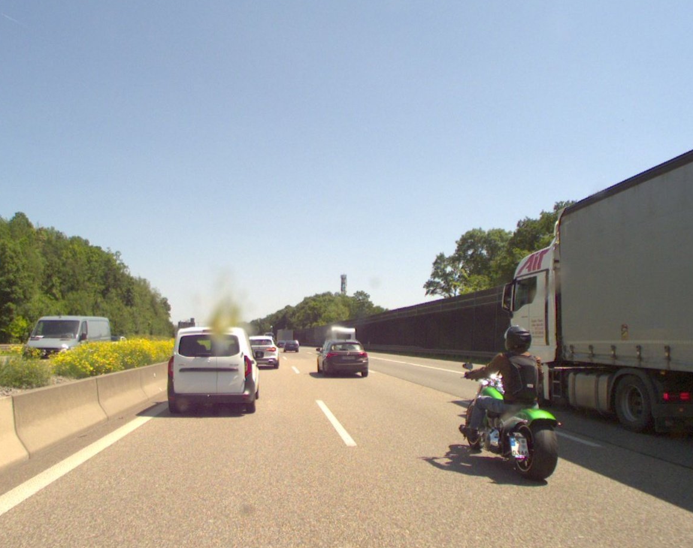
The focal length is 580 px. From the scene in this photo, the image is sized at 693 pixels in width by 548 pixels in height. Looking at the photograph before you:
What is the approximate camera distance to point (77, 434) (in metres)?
8.43

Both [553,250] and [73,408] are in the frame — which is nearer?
[73,408]

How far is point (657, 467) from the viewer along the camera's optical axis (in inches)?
286

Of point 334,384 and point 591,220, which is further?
point 334,384

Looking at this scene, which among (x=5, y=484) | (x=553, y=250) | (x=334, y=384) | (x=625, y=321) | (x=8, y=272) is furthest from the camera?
(x=8, y=272)

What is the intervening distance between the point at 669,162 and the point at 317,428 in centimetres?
651

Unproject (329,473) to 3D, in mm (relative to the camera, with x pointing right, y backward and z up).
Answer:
(-236, -6413, -2223)

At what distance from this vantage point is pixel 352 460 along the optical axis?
283 inches

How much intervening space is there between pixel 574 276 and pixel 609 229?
140cm

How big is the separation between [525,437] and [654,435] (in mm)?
4510

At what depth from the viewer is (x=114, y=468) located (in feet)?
21.1

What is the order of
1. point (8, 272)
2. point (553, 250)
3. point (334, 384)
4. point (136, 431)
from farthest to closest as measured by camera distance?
point (8, 272) > point (334, 384) > point (553, 250) > point (136, 431)

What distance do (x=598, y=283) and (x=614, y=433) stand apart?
267 centimetres

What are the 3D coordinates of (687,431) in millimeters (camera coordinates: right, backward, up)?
(4741, -9039, -2285)

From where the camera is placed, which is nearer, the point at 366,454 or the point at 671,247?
the point at 366,454

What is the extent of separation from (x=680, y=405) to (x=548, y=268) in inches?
181

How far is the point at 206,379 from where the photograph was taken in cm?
1043

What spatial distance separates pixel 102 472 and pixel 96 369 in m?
6.31

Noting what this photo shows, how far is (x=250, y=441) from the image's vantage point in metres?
8.37

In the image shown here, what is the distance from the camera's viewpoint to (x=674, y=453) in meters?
8.25

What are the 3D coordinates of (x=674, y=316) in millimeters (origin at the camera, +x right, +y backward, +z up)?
(4501, -9101, -650)

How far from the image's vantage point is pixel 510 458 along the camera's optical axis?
21.2 ft

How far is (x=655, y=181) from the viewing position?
9755 mm
